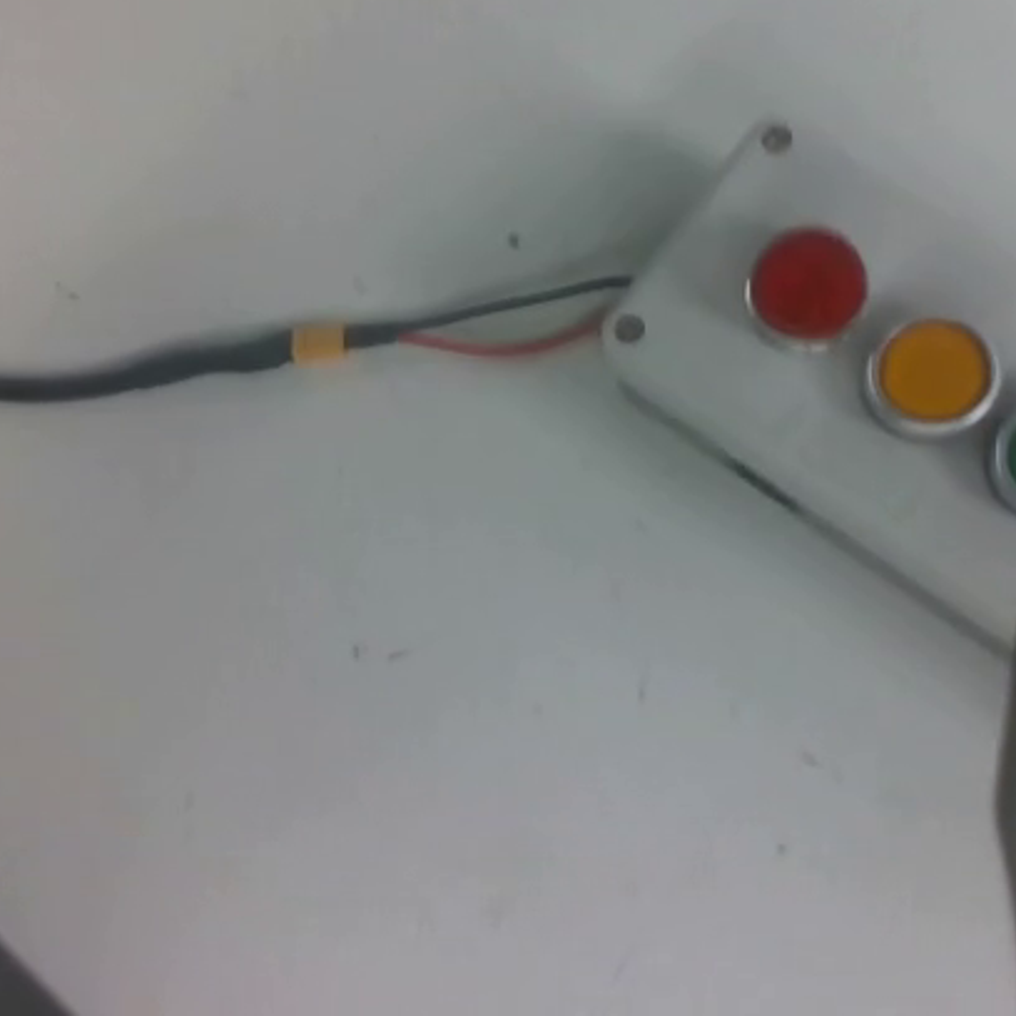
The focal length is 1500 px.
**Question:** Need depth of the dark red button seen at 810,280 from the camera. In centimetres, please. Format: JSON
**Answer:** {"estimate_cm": 33.9}

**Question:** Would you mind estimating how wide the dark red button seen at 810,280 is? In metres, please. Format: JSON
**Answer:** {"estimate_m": 0.026}

